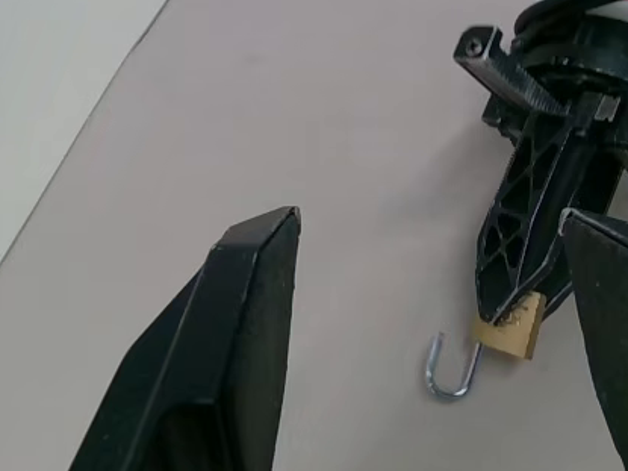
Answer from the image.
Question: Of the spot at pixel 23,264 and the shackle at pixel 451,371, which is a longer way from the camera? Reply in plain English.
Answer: That would be the spot at pixel 23,264.

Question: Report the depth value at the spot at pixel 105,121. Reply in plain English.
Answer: 280 mm from the camera.

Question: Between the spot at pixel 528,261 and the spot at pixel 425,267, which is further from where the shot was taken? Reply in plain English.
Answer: The spot at pixel 425,267 is farther.

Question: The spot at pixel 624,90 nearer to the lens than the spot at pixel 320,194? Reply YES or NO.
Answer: YES.

